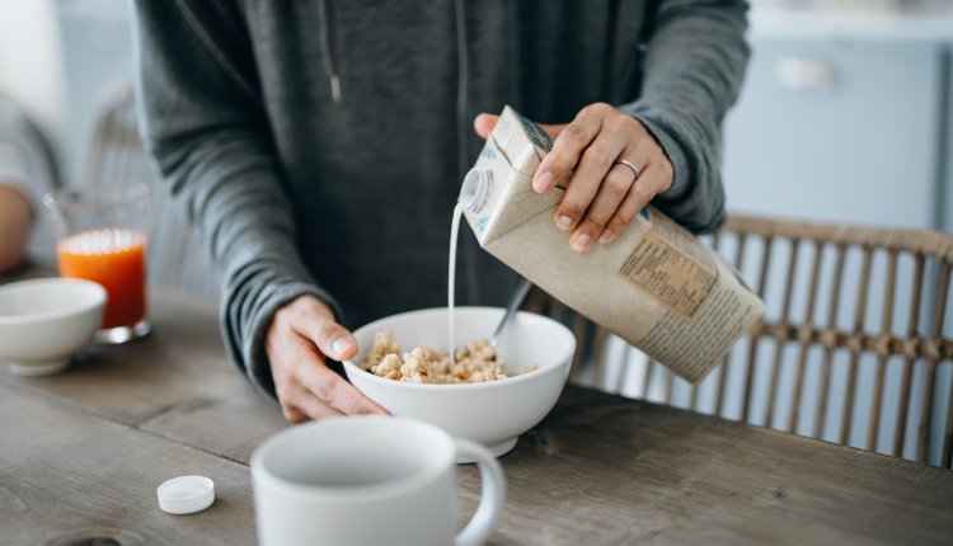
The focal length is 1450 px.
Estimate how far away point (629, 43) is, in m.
1.221
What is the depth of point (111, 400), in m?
1.058
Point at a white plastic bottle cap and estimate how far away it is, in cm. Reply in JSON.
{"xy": [186, 494], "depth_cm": 88.4}
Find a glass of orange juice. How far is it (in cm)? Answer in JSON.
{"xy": [107, 250], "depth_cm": 122.6}
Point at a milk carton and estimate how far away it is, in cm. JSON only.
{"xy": [613, 274], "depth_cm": 92.0}
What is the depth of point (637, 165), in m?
0.934
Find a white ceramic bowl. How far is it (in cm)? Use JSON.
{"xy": [474, 401], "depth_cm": 87.8}
